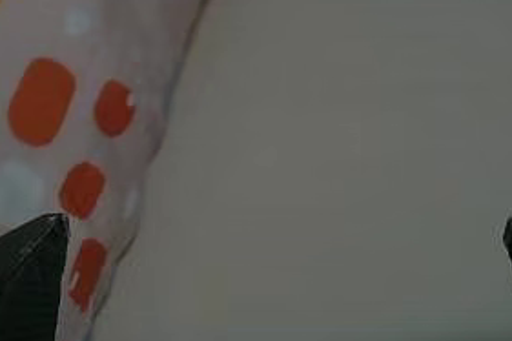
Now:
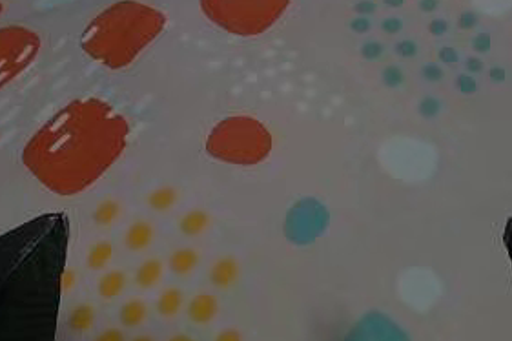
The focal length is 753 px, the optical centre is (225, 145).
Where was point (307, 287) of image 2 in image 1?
out of view
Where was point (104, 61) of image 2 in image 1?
out of view
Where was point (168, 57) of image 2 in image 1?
out of view
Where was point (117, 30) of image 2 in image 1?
out of view
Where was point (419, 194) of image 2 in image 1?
out of view
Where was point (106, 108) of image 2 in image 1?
out of view
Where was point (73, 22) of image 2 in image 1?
out of view
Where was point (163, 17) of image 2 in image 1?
out of view
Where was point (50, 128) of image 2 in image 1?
out of view
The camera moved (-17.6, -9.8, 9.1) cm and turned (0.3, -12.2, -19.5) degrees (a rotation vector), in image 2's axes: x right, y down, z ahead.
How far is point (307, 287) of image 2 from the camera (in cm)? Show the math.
In image 1: out of view, so can't triangulate
Estimated depth ≈ 22.1 cm
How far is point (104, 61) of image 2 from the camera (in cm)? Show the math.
In image 1: out of view, so can't triangulate
Estimated depth ≈ 27.1 cm
